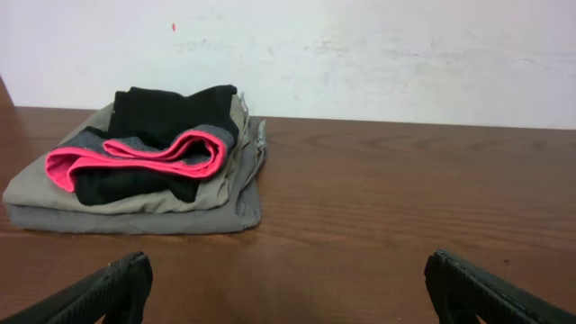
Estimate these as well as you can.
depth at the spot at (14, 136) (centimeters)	49.7
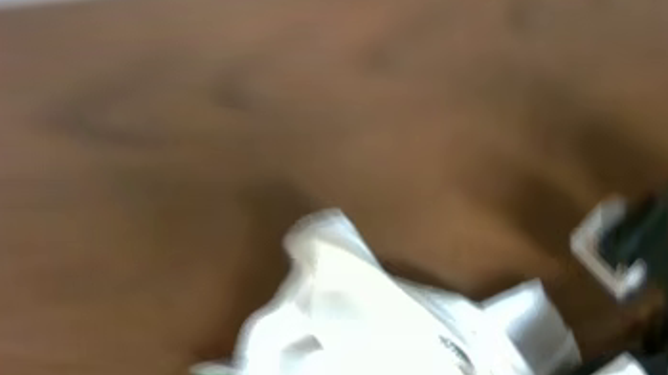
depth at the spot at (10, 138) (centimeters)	39.8
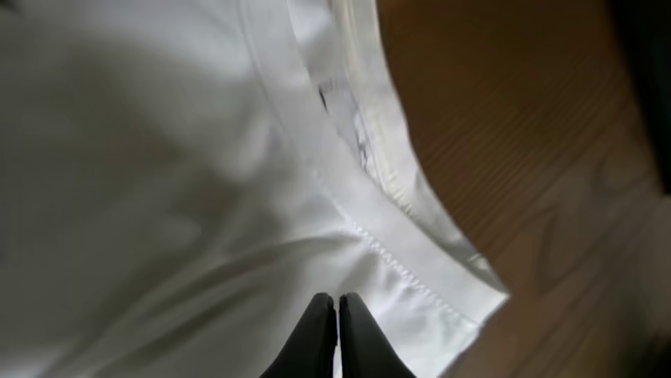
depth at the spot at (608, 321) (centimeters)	27.2
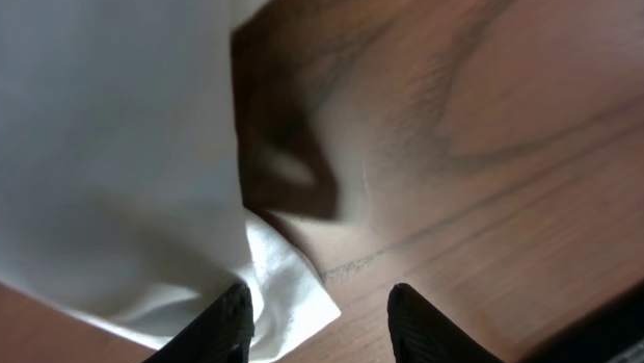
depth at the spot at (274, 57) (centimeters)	8.5
